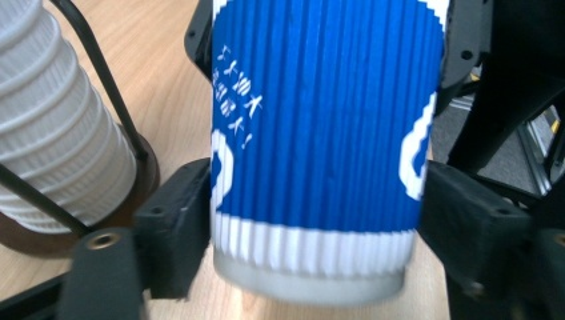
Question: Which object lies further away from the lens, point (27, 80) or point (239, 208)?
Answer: Point (27, 80)

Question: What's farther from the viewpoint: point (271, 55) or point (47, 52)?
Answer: Point (47, 52)

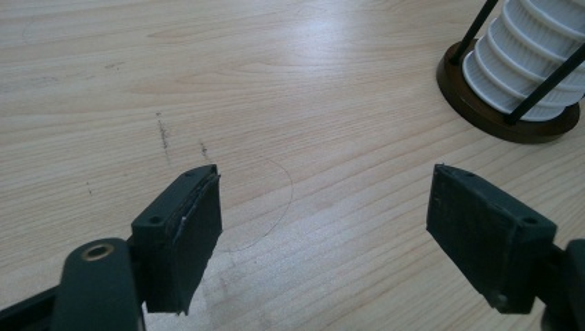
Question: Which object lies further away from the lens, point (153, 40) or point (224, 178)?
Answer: Point (153, 40)

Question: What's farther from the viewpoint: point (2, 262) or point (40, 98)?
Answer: Point (40, 98)

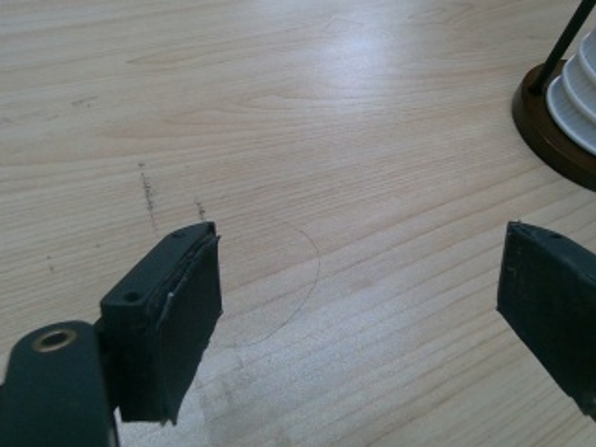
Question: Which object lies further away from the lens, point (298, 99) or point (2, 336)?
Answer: Point (298, 99)

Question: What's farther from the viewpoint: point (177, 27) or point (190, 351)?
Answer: Point (177, 27)

